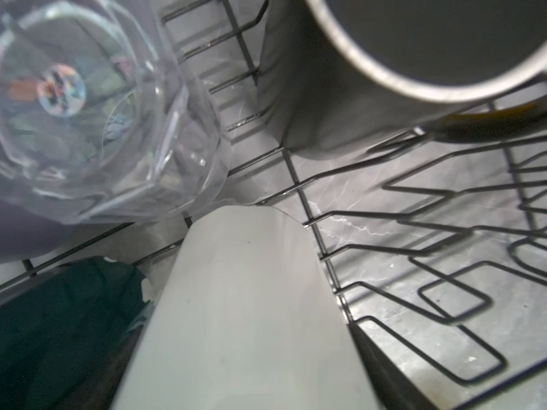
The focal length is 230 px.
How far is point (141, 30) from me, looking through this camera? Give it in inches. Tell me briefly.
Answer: The camera is separated from point (141, 30) by 2.4 in.
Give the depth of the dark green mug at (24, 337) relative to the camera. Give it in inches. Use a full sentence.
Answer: The estimated depth of the dark green mug at (24, 337) from the camera is 2.9 in.
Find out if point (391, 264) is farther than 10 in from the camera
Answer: No.
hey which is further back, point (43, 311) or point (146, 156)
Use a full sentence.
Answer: In terms of distance to the camera, between point (43, 311) and point (146, 156) the larger belongs to point (43, 311).
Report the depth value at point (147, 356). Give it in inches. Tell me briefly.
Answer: The z-distance from the camera to point (147, 356) is 2.3 in.
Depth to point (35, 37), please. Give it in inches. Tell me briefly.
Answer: From the lens, point (35, 37) is about 2.2 in away.
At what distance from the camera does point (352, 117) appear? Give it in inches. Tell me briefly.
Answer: The distance between the lens and point (352, 117) is 3.1 in.
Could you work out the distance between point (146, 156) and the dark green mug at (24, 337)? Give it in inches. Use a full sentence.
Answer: Point (146, 156) and the dark green mug at (24, 337) sit about 3.2 in from each other.
